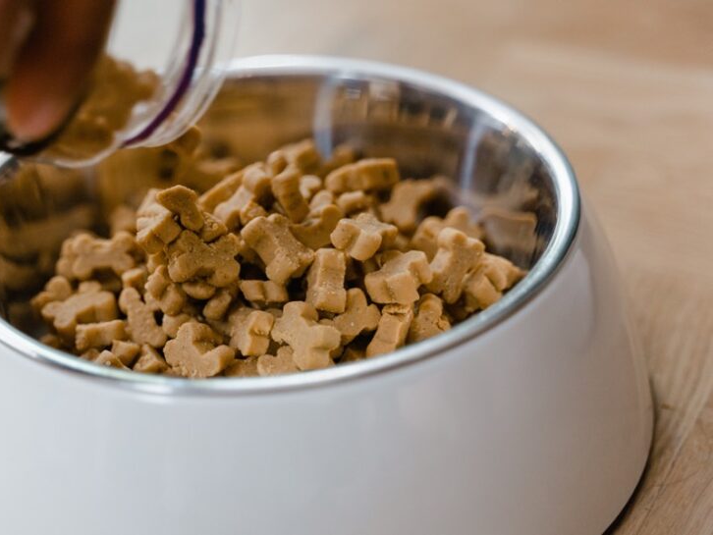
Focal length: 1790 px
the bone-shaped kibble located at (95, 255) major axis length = 0.7 inches.
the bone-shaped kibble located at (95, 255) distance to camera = 16.7 inches.
